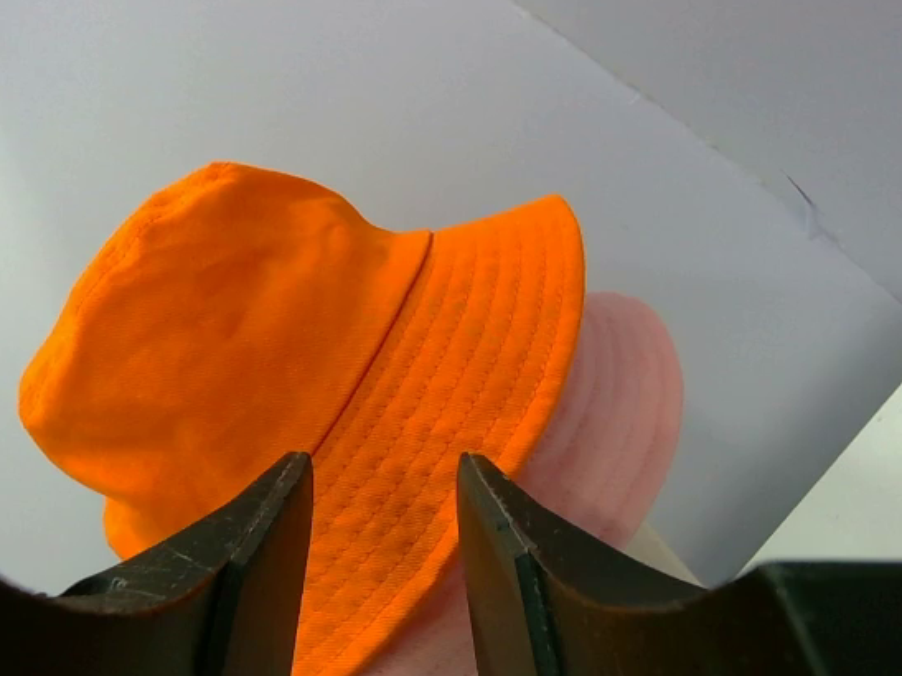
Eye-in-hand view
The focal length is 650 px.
> Regarding the picture, is the pink bucket hat at (599, 462) down or up from the orange hat at (248, 325)? Answer in JSON.
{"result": "down"}
> With respect to the pink bucket hat at (599, 462), is the orange hat at (248, 325) on the right or the left as seen in the photo? Answer in JSON.
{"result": "left"}
